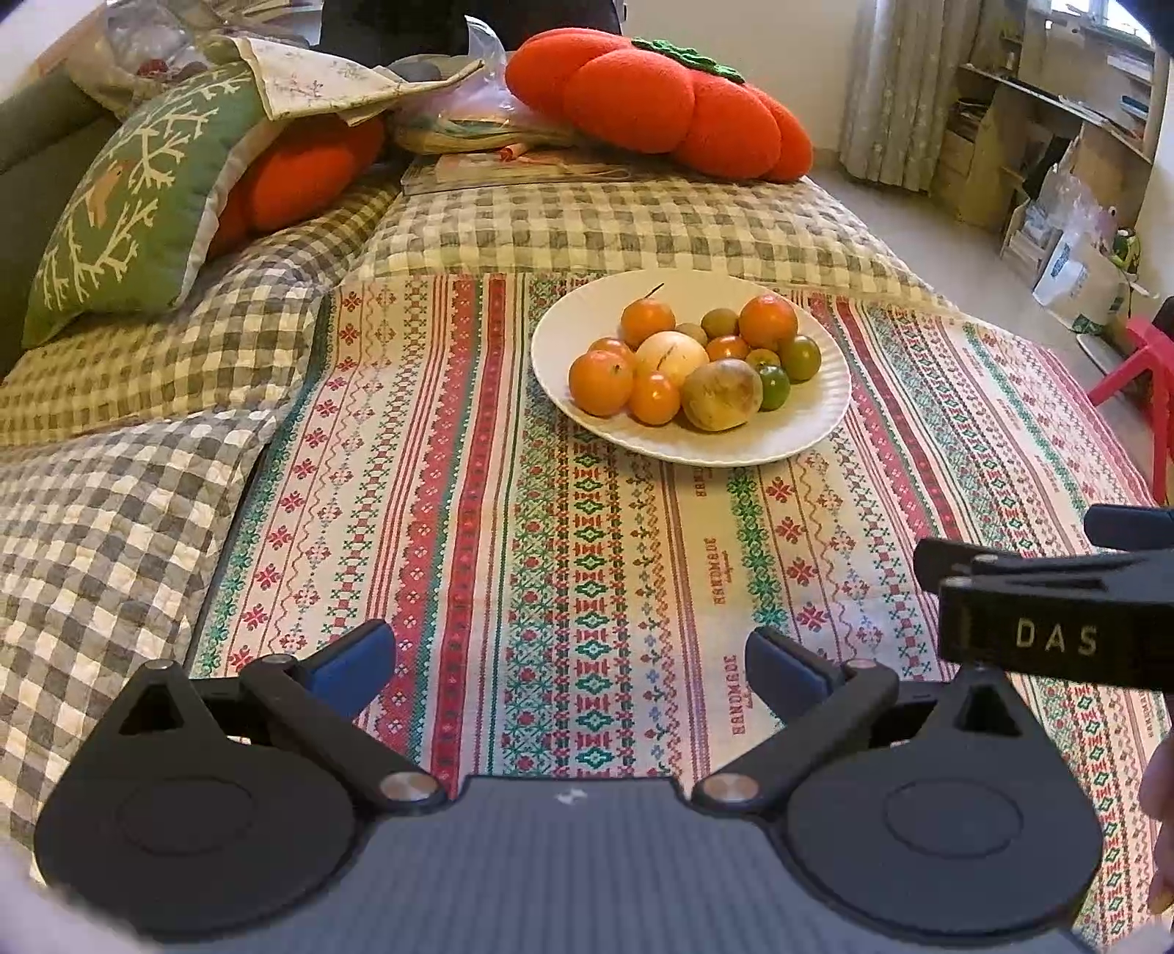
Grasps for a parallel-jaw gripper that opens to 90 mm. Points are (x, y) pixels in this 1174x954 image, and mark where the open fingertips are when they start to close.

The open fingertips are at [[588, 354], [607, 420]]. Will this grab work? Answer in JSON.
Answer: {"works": true}

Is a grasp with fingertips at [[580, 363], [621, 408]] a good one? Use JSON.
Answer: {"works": true}

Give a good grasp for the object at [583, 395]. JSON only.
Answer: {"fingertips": [[553, 385], [649, 384]]}

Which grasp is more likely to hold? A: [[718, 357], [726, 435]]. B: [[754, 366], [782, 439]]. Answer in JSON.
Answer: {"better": "A", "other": "slips"}

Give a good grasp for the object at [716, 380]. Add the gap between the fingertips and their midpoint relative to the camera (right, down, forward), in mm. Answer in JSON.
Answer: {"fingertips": [[710, 352], [743, 443]], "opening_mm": 75, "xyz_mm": [91, -63, 307]}

